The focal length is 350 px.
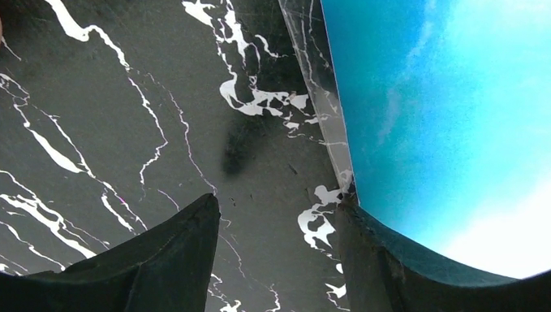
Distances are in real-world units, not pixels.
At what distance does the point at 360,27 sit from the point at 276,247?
0.115 m

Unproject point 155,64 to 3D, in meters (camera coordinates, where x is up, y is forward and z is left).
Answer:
(0.032, 0.124, 0.042)

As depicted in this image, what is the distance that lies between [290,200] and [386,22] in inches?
3.26

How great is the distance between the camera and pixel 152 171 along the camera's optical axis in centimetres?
15.9

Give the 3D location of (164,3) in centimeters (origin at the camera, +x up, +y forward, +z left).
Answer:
(4.7, 10.9, 3.4)

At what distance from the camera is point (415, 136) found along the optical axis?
0.391 feet

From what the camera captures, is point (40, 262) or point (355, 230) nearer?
point (355, 230)

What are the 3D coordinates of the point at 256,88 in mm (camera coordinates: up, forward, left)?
(23, 122, 7)

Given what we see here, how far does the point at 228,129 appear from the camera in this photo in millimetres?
136

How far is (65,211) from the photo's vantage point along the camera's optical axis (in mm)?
194

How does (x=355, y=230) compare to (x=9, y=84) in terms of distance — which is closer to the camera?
(x=355, y=230)

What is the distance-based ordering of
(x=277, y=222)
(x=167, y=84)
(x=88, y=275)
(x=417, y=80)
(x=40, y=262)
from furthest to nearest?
(x=40, y=262), (x=277, y=222), (x=167, y=84), (x=417, y=80), (x=88, y=275)

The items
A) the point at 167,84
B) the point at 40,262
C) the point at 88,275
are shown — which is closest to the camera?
the point at 88,275

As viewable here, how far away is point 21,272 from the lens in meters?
0.255

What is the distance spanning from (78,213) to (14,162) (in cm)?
4.0

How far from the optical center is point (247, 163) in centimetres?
14.5

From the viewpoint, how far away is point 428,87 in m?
0.107

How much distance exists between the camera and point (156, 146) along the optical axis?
5.85 inches

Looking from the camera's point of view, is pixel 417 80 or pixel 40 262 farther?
pixel 40 262

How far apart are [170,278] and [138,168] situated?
84mm

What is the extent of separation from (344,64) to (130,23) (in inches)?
2.80

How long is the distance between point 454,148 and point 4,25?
164 mm

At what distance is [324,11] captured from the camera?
0.100m
